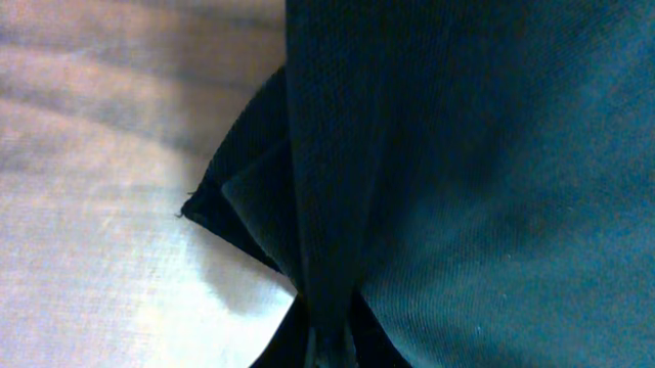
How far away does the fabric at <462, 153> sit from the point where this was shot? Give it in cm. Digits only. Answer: 7.9
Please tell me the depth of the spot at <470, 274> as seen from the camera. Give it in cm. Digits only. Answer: 8.7
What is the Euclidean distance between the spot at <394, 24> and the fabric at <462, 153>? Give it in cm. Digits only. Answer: 3.3
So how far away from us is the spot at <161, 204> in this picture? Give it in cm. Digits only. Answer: 8.9
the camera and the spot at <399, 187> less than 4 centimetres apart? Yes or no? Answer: no
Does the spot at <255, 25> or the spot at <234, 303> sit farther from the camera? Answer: spot at <234, 303>
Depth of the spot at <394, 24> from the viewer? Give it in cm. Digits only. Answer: 6.9
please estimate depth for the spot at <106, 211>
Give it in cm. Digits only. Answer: 8.9
